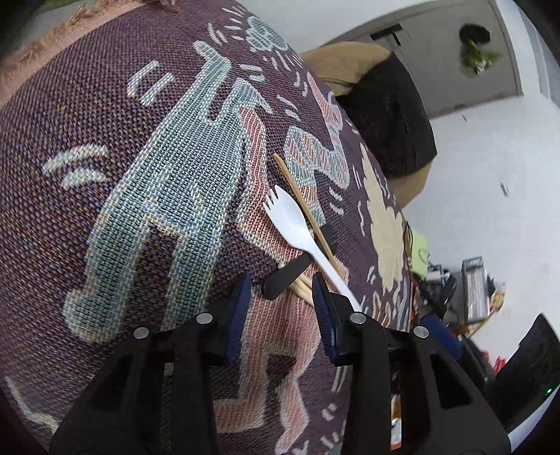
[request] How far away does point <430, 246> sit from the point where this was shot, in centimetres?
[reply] 88.7
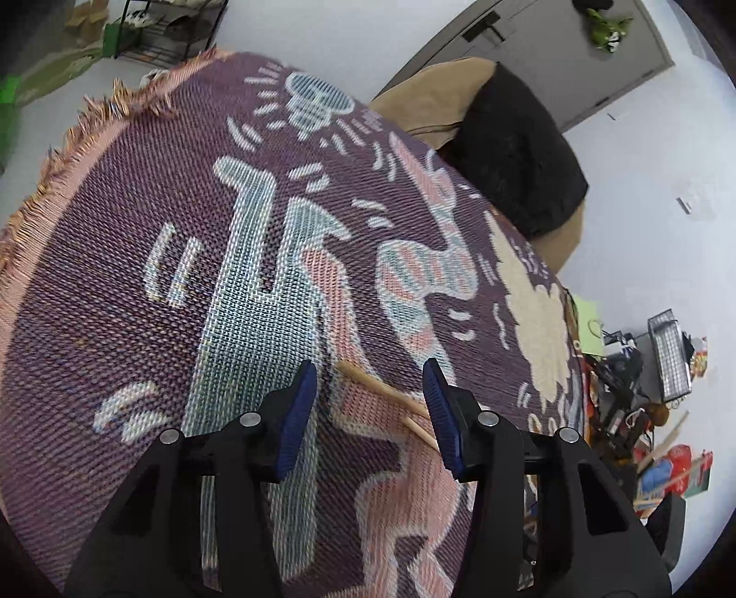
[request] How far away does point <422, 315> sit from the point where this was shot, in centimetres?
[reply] 19.4
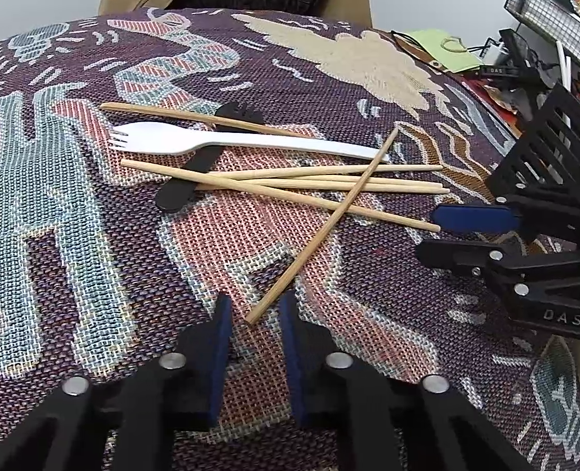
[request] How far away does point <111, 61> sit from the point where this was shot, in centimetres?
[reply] 21.2
